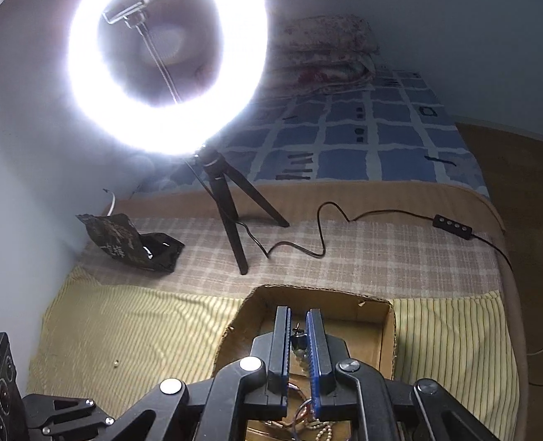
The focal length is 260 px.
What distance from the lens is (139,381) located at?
0.984 ft

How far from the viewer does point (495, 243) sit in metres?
0.296

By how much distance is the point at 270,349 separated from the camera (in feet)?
0.281

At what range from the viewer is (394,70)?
3.497 ft

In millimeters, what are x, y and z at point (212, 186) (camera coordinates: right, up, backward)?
(-84, 49, -354)

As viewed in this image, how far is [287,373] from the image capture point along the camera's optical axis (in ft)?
0.238

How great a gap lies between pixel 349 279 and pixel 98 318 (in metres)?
0.484

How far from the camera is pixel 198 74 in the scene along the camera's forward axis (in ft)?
0.753

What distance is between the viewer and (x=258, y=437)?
8.37 inches

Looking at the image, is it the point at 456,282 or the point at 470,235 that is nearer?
the point at 456,282

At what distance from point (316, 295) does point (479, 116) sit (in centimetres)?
162.8

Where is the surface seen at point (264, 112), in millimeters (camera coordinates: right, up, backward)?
(-32, 409, -909)

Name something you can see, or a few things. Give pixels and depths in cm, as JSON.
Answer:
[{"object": "open cardboard box", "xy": [325, 295], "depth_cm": 26.7}, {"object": "black tripod", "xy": [233, 224], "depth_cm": 37.7}, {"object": "black bag", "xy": [134, 245], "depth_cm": 40.7}]

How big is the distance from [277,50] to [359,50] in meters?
0.304

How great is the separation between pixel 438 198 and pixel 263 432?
1.513 feet

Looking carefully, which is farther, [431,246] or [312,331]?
[431,246]

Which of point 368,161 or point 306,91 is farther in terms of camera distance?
point 306,91

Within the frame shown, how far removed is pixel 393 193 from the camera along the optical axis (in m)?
0.431
